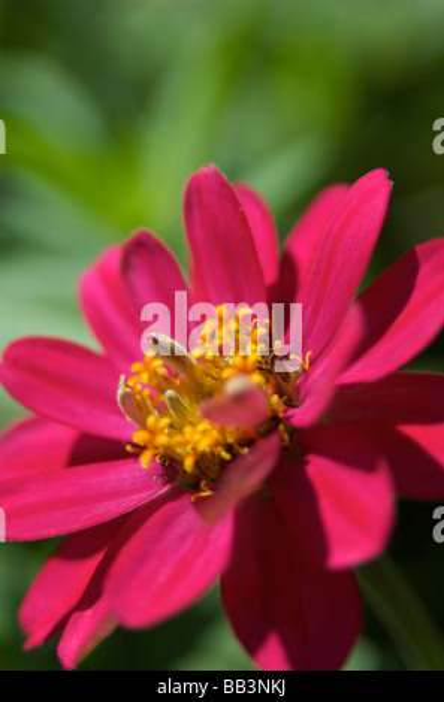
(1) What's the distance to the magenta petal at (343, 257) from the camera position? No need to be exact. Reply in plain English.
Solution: I'd estimate 123 mm.
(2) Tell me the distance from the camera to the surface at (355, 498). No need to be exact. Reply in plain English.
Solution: 109 mm or so.
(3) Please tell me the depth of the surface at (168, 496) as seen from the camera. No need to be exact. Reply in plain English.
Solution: I'd estimate 126 mm.
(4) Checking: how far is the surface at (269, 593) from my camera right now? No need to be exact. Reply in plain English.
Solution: Close to 116 mm.
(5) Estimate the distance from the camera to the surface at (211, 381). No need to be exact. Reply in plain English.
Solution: The camera is 134 mm from the surface at (211, 381).
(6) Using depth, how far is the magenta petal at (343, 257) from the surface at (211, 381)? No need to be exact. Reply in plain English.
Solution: approx 21 mm
